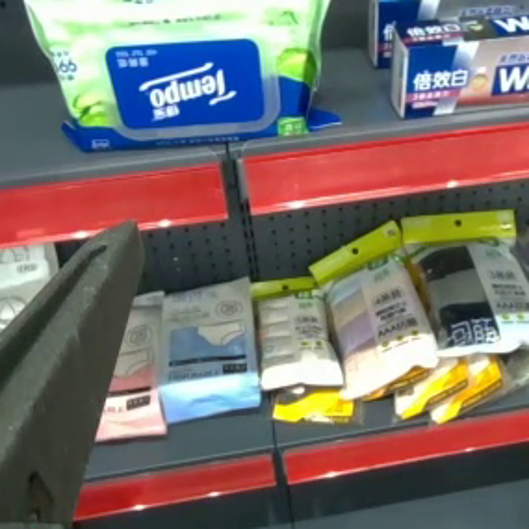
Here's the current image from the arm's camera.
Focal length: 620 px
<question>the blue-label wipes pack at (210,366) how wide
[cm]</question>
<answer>It measures about 10.9 cm.</answer>
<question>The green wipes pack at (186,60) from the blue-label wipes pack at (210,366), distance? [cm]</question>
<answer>About 45.0 cm, straight-line.</answer>
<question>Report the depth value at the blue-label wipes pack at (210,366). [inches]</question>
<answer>29.8 in.</answer>
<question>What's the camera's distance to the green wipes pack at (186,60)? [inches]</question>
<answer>The depth is 15.4 in.</answer>
